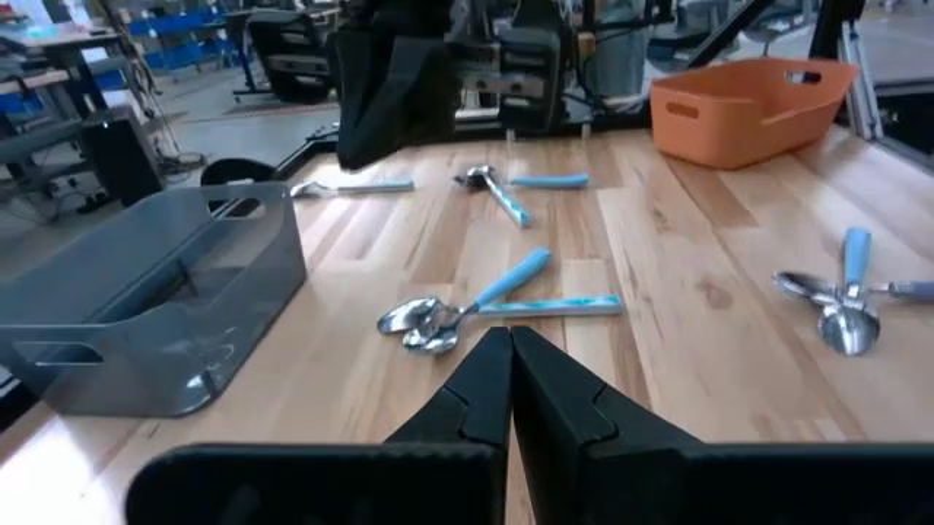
Q1. In a depth image where larger numbers mean farther from the camera, which would have the larger value, the blue patterned handle located at (601, 305) or the thin handle located at (569, 181)?
A1. The thin handle.

Q2. If I tell someone to run a cable straight from the camera to one object, which needs less cable, the thin handle located at (569, 181) or the blue patterned handle located at (601, 305)?
A2. The blue patterned handle.

Q3. If a plan requires the blue patterned handle located at (601, 305) to be right of the gripper in the camera view, is that requirement met?
A3. Yes.

